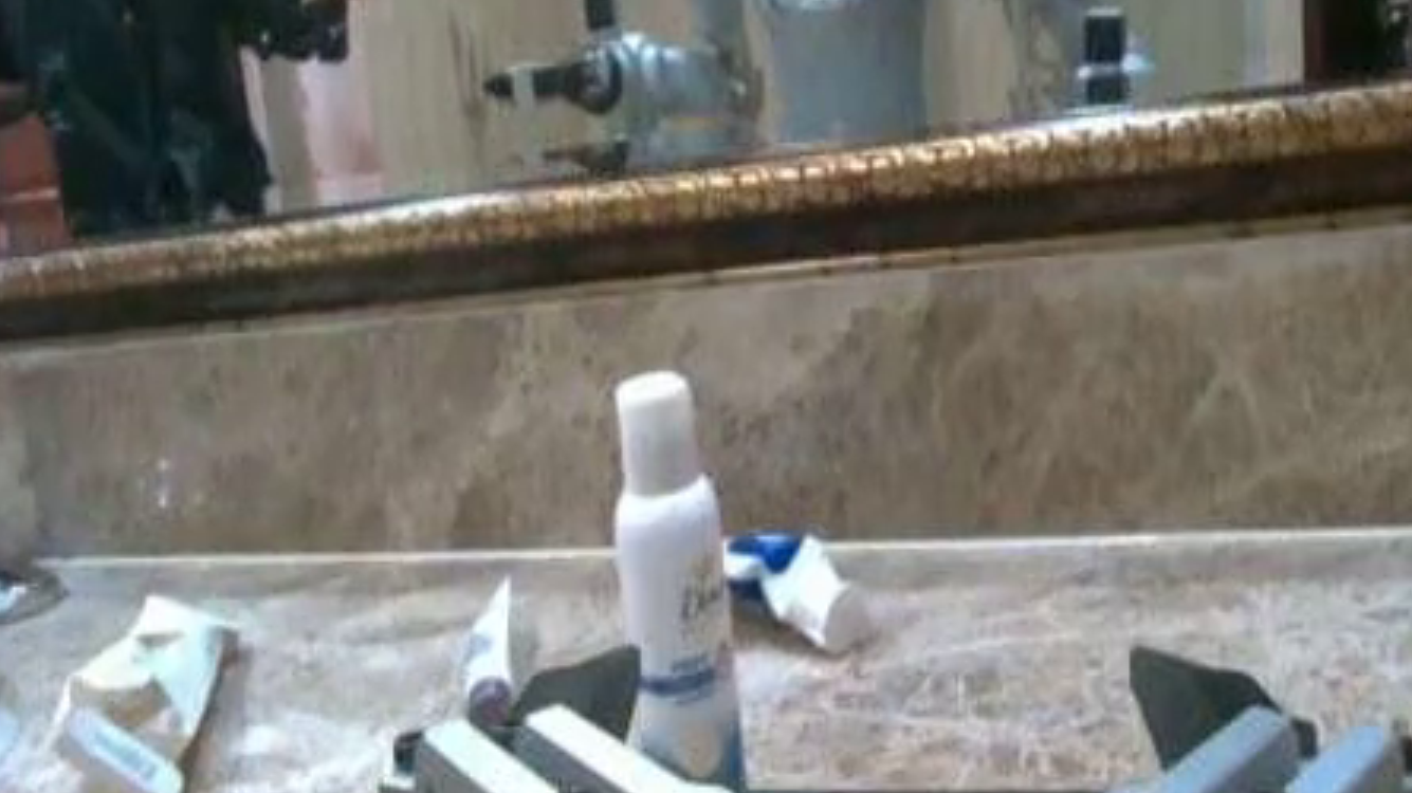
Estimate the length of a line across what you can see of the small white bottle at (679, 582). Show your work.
True span ≈ 3.5 cm
Edges: (622, 589), (723, 578)
Span in the image = √((723 - 622)² + (589 - 578)²) = 102 px
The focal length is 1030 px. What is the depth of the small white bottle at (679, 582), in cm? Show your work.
Distance from the camera = focal length · true span / span in the image = 1030 · 3.5 / 102 = 35.3 cm
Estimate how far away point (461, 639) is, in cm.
57.9
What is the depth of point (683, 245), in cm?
61.2
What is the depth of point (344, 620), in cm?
61.6
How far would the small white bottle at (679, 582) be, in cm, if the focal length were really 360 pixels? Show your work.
Distance from the camera = focal length · true span / span in the image = 360 · 3.5 / 102 = 12.4 cm
